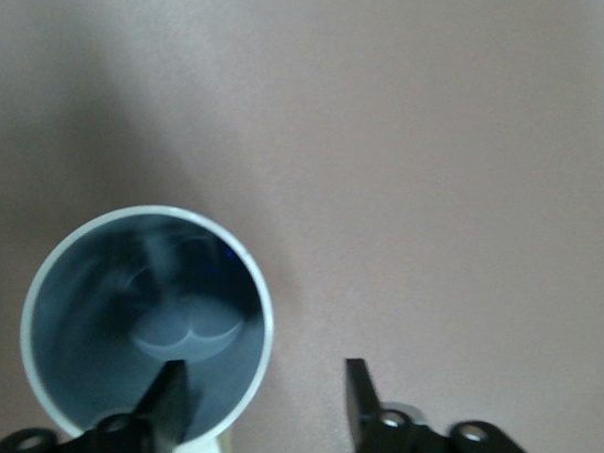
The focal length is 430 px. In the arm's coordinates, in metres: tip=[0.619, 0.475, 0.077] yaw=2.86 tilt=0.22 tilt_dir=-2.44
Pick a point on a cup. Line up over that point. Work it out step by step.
Cup: at (144, 324)
Spot straight below the gripper: (266, 376)
Error right in the image ≈ -0.057 m
Error up in the image ≈ 0.011 m
Image right, in the arm's axes = (cos(yaw), sin(yaw)) = (cos(2.86), sin(2.86)) = (-0.961, 0.278)
Image up, in the arm's axes = (-sin(yaw), cos(yaw)) = (-0.278, -0.961)
Move = error right × image right + error up × image up = -0.057 × (-0.961, 0.278) + 0.011 × (-0.278, -0.961) = (0.052, -0.026) m
Target = tip + move = (0.619, 0.475) + (0.052, -0.026) = (0.671, 0.449) m
Length of the move = √(0.052² + (-0.026)²) = 0.058 m
Lined up already (within 0.02 m)? 0.058 ≥ 0.02, so no
